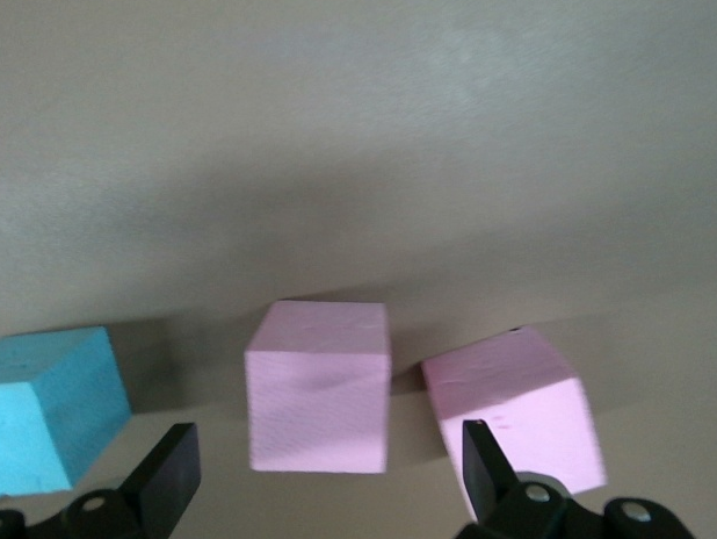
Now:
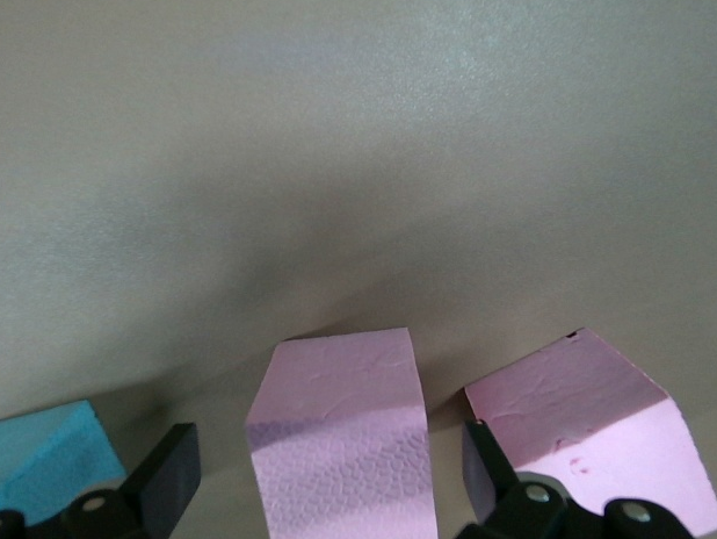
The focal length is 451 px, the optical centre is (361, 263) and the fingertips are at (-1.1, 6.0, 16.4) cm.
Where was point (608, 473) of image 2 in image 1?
[522, 430]
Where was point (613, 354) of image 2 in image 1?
[543, 345]
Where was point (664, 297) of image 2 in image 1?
[591, 309]
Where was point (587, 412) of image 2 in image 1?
[513, 383]
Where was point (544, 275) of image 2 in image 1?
[501, 276]
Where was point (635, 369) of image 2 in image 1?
[557, 357]
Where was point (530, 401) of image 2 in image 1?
[473, 373]
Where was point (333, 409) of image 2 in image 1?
[317, 349]
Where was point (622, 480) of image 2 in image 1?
[532, 437]
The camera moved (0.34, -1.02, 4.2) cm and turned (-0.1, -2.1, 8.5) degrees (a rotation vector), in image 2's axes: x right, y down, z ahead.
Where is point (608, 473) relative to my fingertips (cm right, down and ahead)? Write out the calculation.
In image 1: (522, 430)
Lens distortion: small
Without the rotation = (522, 430) rotated by (0.1, 2.1, -8.5) degrees = (564, 404)
Parallax in y = 404 - 473 = -69 px
Pixels from centre = 404 - 263 = 141 px
Depth = (focal length * move down - pixels from centre * move ahead) / parallax = (451 * (-1.02) - 141 * 4.2) / (-69) = (-460.02 - 592.2) / (-69) = -1052.22 / (-69) = 15.2 cm
Right of the camera ~ 8.5 cm
Down from the camera ~ 7.2 cm
Offset = (right, down, depth) - fingertips = (8.5, 7.2, 15.2) - (-1.1, 6.0, 16.4) = (9.6, 1.2, -1.2) cm
Is that point where the fingertips would close? no
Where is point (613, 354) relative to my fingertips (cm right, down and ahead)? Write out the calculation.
In image 1: (543, 345)
Lens distortion: small
Without the rotation = (543, 345) rotated by (0.1, 2.1, -8.5) degrees = (573, 316)
Parallax in x = 573 - 613 = -40 px
Pixels from centre = 573 - 361 = 212 px
Depth = (focal length * move right - pixels from centre * move ahead) / parallax = (451 * 0.34 - 212 * 4.2) / (-40) = (153.34 - 890.4) / (-40) = -737.06 / (-40) = 18.4 cm
Right of the camera = (x - centre x) * depth / focal length = (613 - 361) * 18.4 / 451 = 10.3 cm
Down from the camera = (y - centre y) * depth / focal length = (354 - 263) * 18.4 / 451 = 3.7 cm
Offset = (right, down, depth) - fingertips = (10.3, 3.7, 18.4) - (-1.1, 6.0, 16.4) = (11.4, -2.3, 2.0) cm
Is that point where the fingertips would close? no
